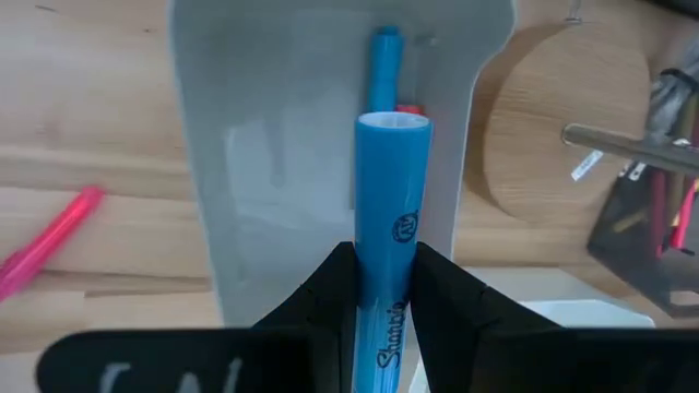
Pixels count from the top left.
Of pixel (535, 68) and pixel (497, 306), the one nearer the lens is pixel (497, 306).
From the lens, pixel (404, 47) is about 0.211 m away.
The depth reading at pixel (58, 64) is 0.174 m.
